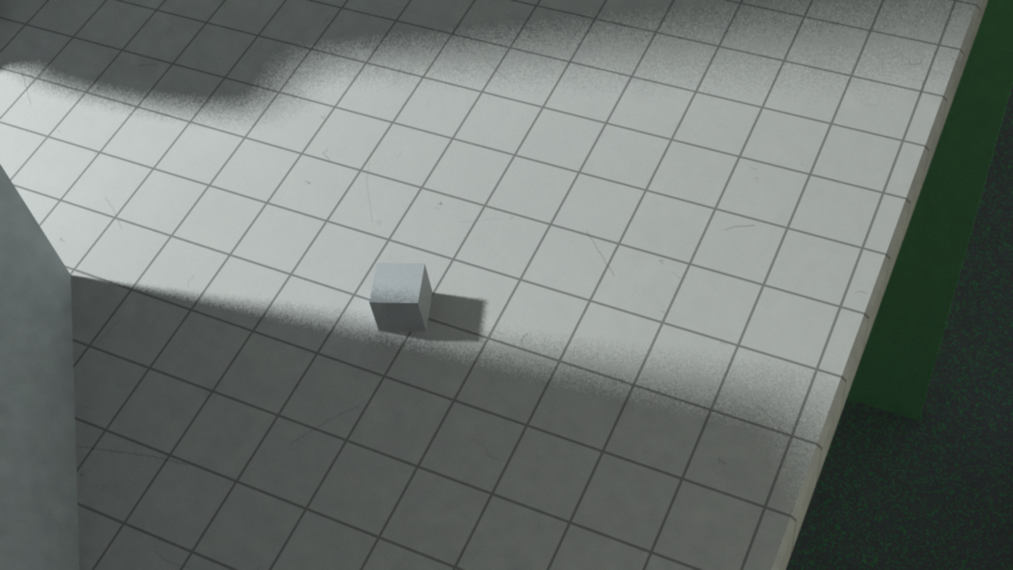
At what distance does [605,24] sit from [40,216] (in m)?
0.264

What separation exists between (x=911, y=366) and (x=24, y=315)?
1157 millimetres

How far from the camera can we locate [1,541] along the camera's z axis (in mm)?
387

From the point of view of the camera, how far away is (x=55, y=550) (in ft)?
1.414

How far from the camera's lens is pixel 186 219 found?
544 millimetres

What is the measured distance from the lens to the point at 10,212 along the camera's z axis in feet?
1.560

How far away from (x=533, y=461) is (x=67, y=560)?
164 millimetres

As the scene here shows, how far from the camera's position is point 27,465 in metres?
0.426

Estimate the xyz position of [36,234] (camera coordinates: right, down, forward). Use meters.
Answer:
(-0.183, -0.020, 0.500)

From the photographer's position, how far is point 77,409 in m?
0.491

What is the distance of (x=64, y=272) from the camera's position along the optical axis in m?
0.524

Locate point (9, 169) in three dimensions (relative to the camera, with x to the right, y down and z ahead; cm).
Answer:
(-22.1, -5.1, 57.4)

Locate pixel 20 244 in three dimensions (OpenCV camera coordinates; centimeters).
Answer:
(-18.0, -1.5, 47.7)

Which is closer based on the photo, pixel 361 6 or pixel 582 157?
pixel 582 157

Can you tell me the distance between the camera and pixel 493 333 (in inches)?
19.31

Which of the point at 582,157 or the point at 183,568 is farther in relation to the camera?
the point at 582,157

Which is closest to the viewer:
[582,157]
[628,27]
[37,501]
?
[37,501]

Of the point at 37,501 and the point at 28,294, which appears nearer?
the point at 37,501

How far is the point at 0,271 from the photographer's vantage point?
0.448 m

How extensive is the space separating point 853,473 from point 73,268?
1128 mm

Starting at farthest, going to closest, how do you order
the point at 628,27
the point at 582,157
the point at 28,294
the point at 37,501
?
the point at 628,27 > the point at 582,157 > the point at 28,294 > the point at 37,501

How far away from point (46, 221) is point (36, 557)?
0.612ft

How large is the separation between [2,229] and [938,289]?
105.4cm
